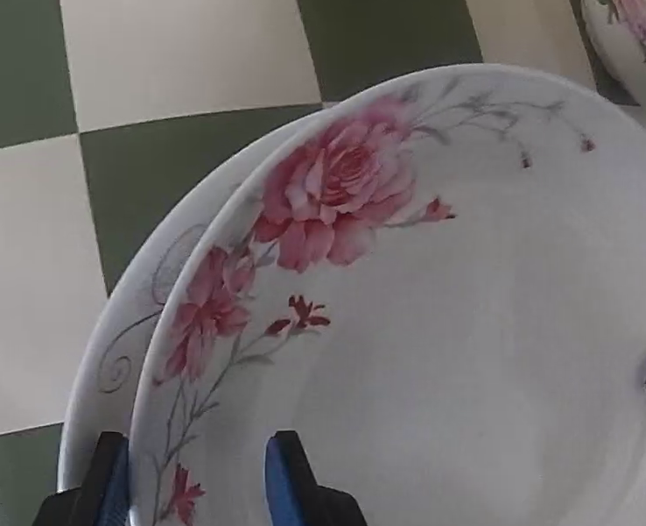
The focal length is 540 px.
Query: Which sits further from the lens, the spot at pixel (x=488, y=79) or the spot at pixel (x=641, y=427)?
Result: spot at pixel (x=641, y=427)
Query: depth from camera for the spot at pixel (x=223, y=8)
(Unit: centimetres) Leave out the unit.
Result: 15.4
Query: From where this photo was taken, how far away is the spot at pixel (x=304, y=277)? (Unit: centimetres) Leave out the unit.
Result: 11.7
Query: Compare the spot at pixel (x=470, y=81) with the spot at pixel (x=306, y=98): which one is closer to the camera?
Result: spot at pixel (x=470, y=81)
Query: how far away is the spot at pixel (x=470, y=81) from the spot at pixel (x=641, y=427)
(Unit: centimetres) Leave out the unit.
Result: 13.8
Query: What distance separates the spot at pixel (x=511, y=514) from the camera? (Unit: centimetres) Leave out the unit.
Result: 15.5
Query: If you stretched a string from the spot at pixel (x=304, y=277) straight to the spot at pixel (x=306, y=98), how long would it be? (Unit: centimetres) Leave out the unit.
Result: 7.2
